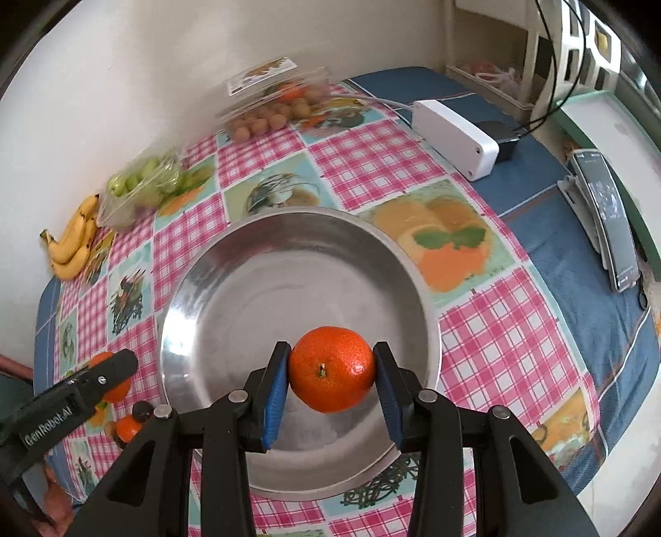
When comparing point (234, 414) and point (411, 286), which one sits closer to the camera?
point (234, 414)

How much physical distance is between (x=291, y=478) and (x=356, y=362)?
12.3cm

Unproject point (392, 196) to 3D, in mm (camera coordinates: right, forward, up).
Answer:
(64, 240, 88)

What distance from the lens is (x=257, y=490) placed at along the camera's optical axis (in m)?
0.131

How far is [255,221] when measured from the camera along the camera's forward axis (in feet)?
0.727

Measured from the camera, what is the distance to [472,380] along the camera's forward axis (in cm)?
16.1

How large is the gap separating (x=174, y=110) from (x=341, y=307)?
0.452 m

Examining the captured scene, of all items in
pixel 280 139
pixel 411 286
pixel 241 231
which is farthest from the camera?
pixel 280 139

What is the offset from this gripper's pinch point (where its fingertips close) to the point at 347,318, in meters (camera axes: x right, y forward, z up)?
(0.014, 0.073, 0.009)

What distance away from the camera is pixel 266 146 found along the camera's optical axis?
314mm

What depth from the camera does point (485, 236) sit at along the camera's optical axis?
0.663ft

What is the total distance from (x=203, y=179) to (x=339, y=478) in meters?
0.392

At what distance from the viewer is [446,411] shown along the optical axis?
0.065m

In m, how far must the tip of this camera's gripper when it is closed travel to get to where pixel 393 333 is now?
0.074

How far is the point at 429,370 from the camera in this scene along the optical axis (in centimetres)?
14.4

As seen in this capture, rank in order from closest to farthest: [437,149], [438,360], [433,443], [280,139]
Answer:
[433,443] < [438,360] < [437,149] < [280,139]

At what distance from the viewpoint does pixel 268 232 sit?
22.7cm

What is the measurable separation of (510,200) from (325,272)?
21.4 cm

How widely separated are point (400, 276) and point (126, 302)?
13.75 inches

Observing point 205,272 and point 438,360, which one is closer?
point 438,360

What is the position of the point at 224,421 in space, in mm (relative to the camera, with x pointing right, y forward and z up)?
(-31, 63, -41)

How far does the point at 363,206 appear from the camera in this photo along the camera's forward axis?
0.242 meters

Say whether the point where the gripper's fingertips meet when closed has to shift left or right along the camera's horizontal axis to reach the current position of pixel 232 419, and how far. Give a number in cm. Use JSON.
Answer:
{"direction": "left", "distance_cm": 3.0}

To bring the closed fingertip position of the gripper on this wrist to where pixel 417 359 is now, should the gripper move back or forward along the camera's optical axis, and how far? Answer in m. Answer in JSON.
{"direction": "forward", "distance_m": 0.030}

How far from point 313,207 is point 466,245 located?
5.56 inches

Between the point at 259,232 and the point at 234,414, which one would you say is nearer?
the point at 234,414

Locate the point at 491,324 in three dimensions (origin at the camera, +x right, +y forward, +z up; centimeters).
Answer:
(13.1, 17.3, -3.2)
